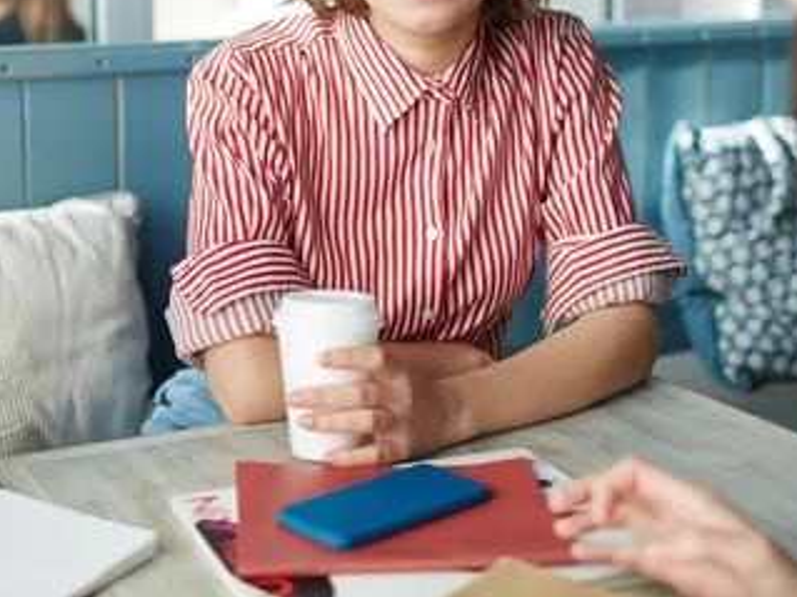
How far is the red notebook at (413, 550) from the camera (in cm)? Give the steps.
Edges: (239, 520), (552, 514)
True size ≈ 21.9 cm
Size in pixels = √((552 − 239)² + (520 − 514)²) = 313 px
Focal length ≈ 1390 px
Distance from the camera = focal length × true size ÷ size in pixels = 1390 × 21.9 ÷ 313 = 97.3 cm
